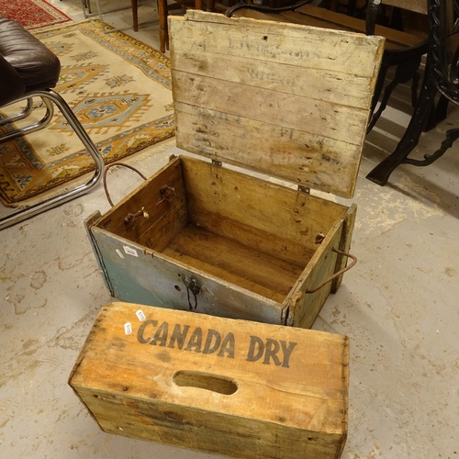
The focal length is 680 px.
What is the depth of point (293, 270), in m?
1.660
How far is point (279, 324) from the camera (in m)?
1.335
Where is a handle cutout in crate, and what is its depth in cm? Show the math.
Pixel: (205, 382)
Endpoints: (173, 376), (237, 388)
Size in the image = sqrt((237 - 173)^2 + (388 - 376)^2) = 65 px
Physical size: about 12.6 cm
Depth = focal length * physical size / size in the image = 680 * 12.6 / 65 = 131.8 cm
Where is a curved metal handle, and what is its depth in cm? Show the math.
Pixel: (336, 274)
Endpoints: (305, 292), (352, 255)
Size in the image = sqrt((352 - 305)^2 + (292 - 255)^2) = 60 px
Physical size: about 12.9 cm
Depth = focal length * physical size / size in the image = 680 * 12.9 / 60 = 146.2 cm
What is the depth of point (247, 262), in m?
1.688
